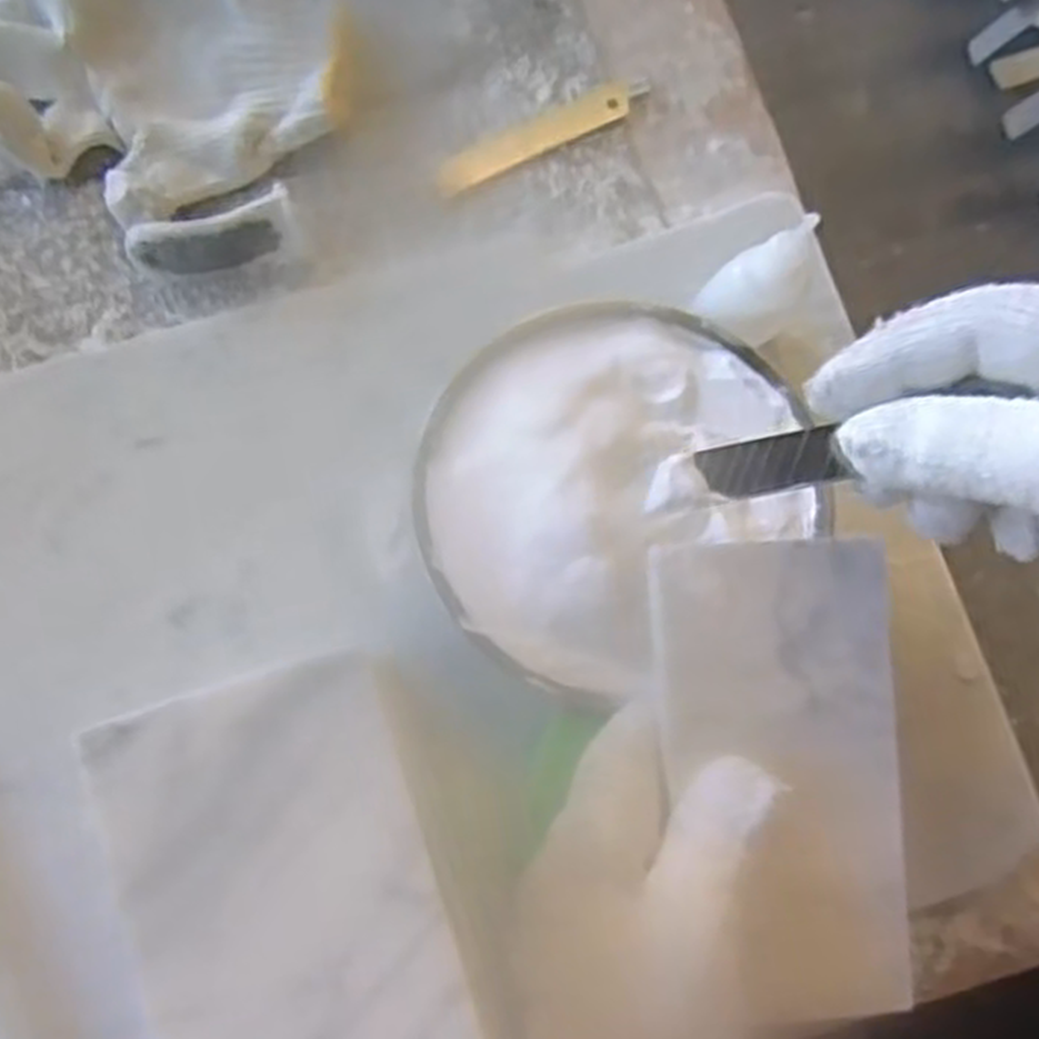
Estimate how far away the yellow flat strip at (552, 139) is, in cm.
45.7
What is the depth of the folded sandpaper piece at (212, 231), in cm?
42.3
